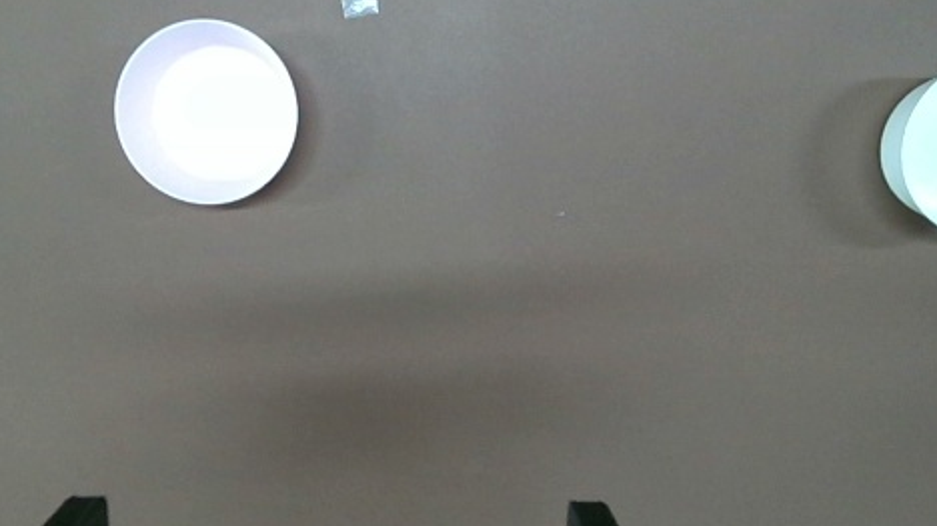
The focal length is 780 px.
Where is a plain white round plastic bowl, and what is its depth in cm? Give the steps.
Pixel: (205, 103)
Endpoints: (115, 113), (297, 113)
Size in pixels = 297 − 115 = 182 px
Actual size ≈ 12.0 cm
Depth = focal length × actual size ÷ size in pixels = 780 × 12.0 ÷ 182 = 51.4 cm
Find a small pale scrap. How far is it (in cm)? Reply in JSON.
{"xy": [359, 3], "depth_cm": 53.4}
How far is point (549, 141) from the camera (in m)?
0.542
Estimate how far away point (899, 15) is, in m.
0.528
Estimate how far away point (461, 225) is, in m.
0.550
